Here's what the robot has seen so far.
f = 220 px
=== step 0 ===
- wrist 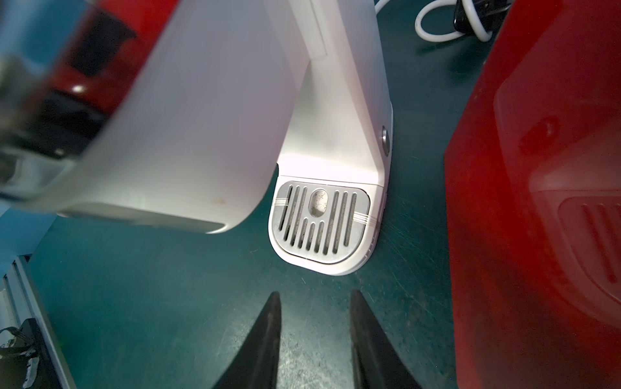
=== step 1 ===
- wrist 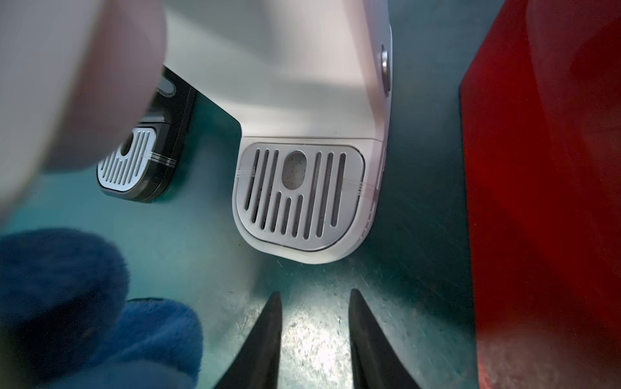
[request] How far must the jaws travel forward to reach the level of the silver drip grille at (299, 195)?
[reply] It's 7.6 cm.
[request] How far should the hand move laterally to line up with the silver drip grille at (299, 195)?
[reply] 0.8 cm to the left, roughly.
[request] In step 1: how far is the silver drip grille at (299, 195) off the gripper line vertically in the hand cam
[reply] You need 1.5 cm up.
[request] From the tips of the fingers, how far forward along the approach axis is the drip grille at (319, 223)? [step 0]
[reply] 11.7 cm along the approach axis.
